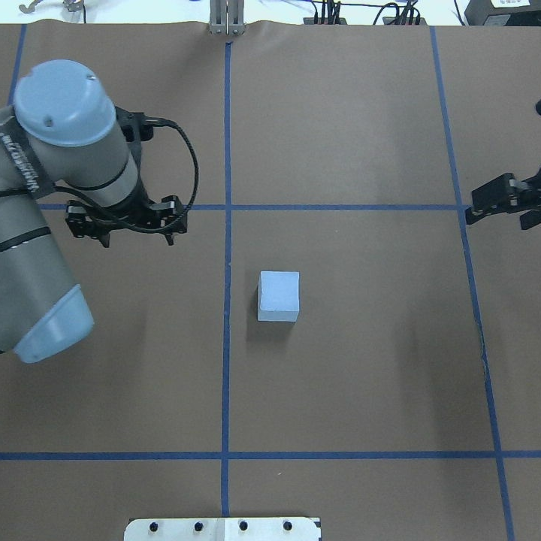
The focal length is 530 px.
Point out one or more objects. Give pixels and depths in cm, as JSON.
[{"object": "white pedestal column", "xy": [135, 528], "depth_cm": 70.9}, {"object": "aluminium frame post", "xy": [226, 17], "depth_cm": 99.1}]
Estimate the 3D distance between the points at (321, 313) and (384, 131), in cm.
37.0
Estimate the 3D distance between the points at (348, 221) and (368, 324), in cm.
18.1
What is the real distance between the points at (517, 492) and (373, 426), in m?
0.22
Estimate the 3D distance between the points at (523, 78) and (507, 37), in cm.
10.0
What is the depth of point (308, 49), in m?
1.02
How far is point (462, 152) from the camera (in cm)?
94.0
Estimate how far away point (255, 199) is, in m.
0.90
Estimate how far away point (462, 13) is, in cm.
119.2
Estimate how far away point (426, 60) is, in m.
1.02
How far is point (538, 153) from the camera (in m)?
0.94
